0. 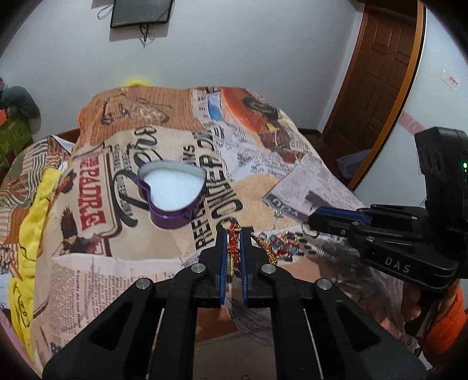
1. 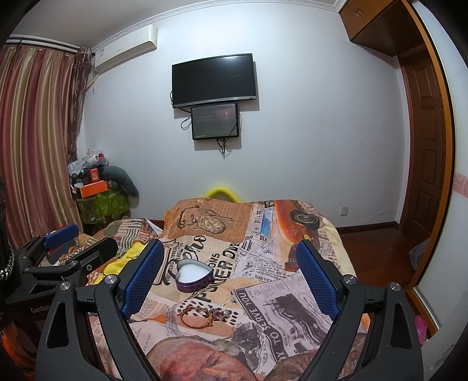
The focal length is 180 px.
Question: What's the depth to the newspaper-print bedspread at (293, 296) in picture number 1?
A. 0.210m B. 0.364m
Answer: B

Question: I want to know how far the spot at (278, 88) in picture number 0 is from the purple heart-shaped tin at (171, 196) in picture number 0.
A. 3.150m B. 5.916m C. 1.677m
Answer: C

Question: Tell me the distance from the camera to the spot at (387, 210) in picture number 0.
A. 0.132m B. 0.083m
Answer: A

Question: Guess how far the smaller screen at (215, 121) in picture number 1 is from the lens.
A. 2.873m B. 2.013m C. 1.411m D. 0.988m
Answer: C

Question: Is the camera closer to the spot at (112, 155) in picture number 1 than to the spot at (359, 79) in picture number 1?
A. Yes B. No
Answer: B

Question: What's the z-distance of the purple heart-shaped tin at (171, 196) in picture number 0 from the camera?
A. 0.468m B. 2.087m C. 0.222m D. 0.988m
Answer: C

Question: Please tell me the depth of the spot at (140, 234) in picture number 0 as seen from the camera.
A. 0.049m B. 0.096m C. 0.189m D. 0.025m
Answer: C

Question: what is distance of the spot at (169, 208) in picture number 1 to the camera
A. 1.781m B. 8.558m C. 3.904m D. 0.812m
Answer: A

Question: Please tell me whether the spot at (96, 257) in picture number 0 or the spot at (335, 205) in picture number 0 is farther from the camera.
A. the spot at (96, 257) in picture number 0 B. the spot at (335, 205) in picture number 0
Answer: B

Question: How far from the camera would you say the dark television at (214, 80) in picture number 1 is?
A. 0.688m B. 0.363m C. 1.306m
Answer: C

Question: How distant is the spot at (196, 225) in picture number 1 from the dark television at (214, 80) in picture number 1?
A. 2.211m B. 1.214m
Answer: B

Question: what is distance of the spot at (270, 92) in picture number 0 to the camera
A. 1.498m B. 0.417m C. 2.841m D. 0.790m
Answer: A

